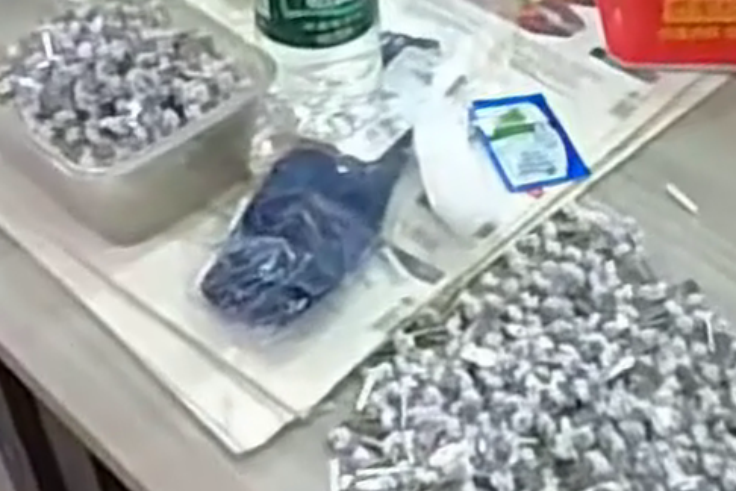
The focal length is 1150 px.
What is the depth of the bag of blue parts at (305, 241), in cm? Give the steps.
Endpoints: (402, 136), (289, 324)
Physical size ≈ 10.4 cm
Size in the image = √((402 − 289)² + (324 − 136)²) = 219 px
Depth = focal length × physical size ÷ size in the image = 1150 × 10.4 ÷ 219 = 54.6 cm
